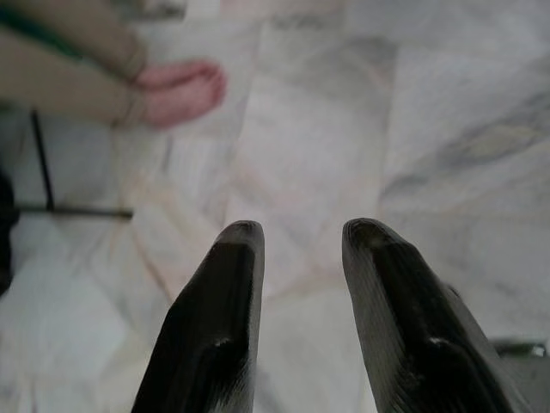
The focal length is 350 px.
Compute the depth of the spot at pixel (210, 114) in camera coordinates. Roughly is fine.

857 mm

How far does the spot at pixel (7, 217) lie from the point of view of this shot? Roughly is fine.

967 mm

What is the distance between the camera and the spot at pixel (490, 206)? Roughly is fine.

625 mm

Roughly how much farther back than the spot at pixel (228, 262) is the spot at pixel (418, 164)? Roughly is fine.

614 mm

